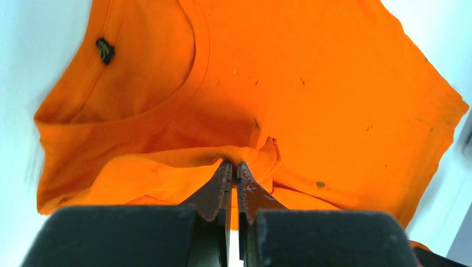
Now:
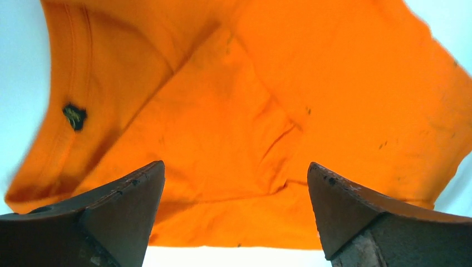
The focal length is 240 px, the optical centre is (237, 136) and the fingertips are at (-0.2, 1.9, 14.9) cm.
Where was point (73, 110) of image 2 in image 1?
[105, 44]
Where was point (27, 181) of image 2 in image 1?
[55, 104]
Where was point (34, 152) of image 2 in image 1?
[66, 77]
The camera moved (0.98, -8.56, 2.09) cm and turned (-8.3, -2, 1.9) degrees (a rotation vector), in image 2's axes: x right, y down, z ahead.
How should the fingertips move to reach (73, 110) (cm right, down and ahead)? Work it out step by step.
Same point in image 1: (105, 44)
Lens distortion: small
Corrected for the turn = (105, 44) rotated by (8.3, 2, -1.9) degrees = (104, 8)
Disparity in y = 8 − 110 = -102 px
Pixels from centre = 8 − 136 = -128 px
Depth = (focal length × move down − pixels from centre × move ahead) / disparity = (240 × (-8.56) − (-128) × 2.09) / (-102) = (-2054.4 − (-267.52)) / (-102) = -1786.88 / (-102) = 17.5 cm
Right of the camera = (x − centre x) × depth / focal length = (73 − 237) × 17.5 / 240 = -12.0 cm
Down from the camera = (y − centre y) × depth / focal length = (110 − 136) × 17.5 / 240 = -1.9 cm
Offset = (right, down, depth) − fingertips = (-12.0, -1.9, 17.5) − (-0.2, 1.9, 14.9) = (-11.8, -3.8, 2.6) cm
If I closed now, would that point be between the fingertips? no
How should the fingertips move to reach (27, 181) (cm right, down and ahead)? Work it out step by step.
Same point in image 1: (55, 104)
Lens distortion: small
Corrected for the turn = (55, 104) rotated by (8.3, 2, -1.9) degrees = (61, 75)
Disparity in y = 75 − 181 = -106 px
Pixels from centre = 75 − 136 = -61 px
Depth = (focal length × move down − pixels from centre × move ahead) / disparity = (240 × (-8.56) − (-61) × 2.09) / (-106) = (-2054.4 − (-127.49)) / (-106) = -1926.91 / (-106) = 18.2 cm
Right of the camera ≈ -16.2 cm
Down from the camera ≈ 3.4 cm
Offset = (right, down, depth) − fingertips = (-16.2, 3.4, 18.2) − (-0.2, 1.9, 14.9) = (-16.0, 1.5, 3.3) cm
If I closed now, would that point be between the fingertips? no
